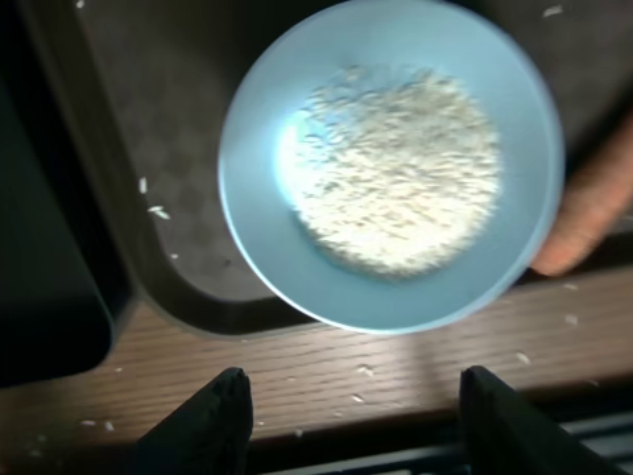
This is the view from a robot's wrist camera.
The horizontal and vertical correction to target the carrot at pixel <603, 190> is 4.1 inches to the right and 0.5 inches up.
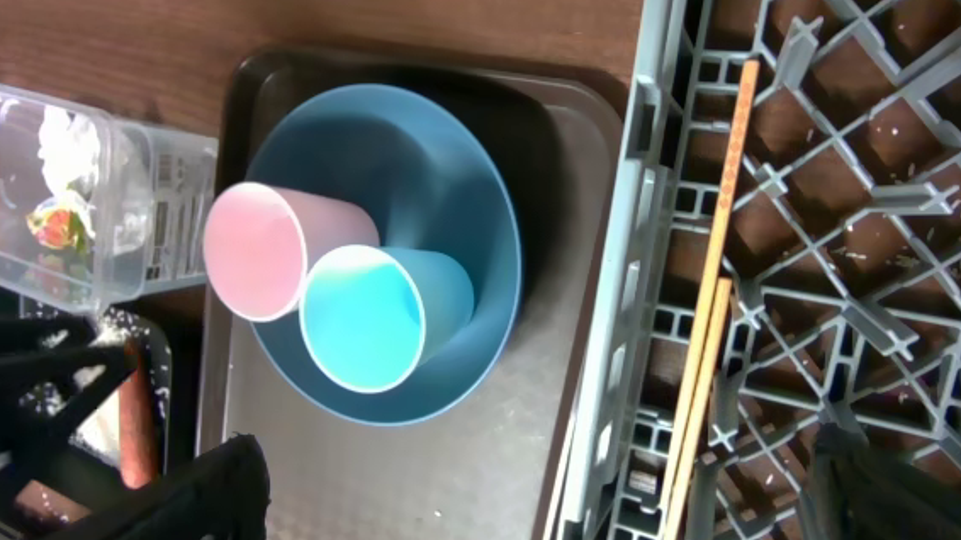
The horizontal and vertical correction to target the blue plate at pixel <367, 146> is 4.1 inches to the left and 0.0 inches up.
